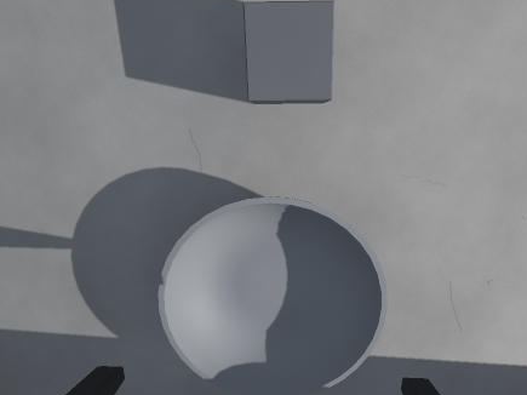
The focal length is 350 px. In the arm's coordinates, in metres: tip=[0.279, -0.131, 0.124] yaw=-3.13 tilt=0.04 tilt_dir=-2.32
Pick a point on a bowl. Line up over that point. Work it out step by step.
Bowl: at (273, 298)
Where the gripper would land: (271, 277)
Gap right in the image ≈ 0.001 m
Gap up in the image ≈ -0.014 m
Image right, in the arm's axes = (cos(yaw), sin(yaw)) = (cos(-3.13), sin(-3.13)) = (-1.000, -0.012)
Image up, in the arm's axes = (-sin(yaw), cos(yaw)) = (0.012, -1.000)
Move = gap right × image right + gap up × image up = 0.001 × (-1.000, -0.012) + (-0.014) × (0.012, -1.000) = (-0.001, 0.014) m
Goal = tip + move = (0.279, -0.131) + (-0.001, 0.014) = (0.278, -0.117) m
Length of the move = √((-0.001)² + 0.014²) = 0.014 m
Lined up before the move (within 0.02 m)? 0.014 < 0.02, so yes
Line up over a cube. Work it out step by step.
Cube: at (288, 51)
Where the gripper would land: (271, 277)
Gap right in the image ≈ 0.007 m
Gap up in the image ≈ 0.113 m
Image right, in the arm's axes = (cos(yaw), sin(yaw)) = (cos(-3.13), sin(-3.13)) = (-1.000, -0.012)
Image up, in the arm's axes = (-sin(yaw), cos(yaw)) = (0.012, -1.000)
Move = gap right × image right + gap up × image up = 0.007 × (-1.000, -0.012) + 0.113 × (0.012, -1.000) = (-0.006, -0.113) m
Goal = tip + move = (0.279, -0.131) + (-0.006, -0.113) = (0.273, -0.244) m
Length of the move = √((-0.006)² + (-0.113)²) = 0.113 m
Lined up before the move (within 0.02 m)? 0.113 ≥ 0.02, so no
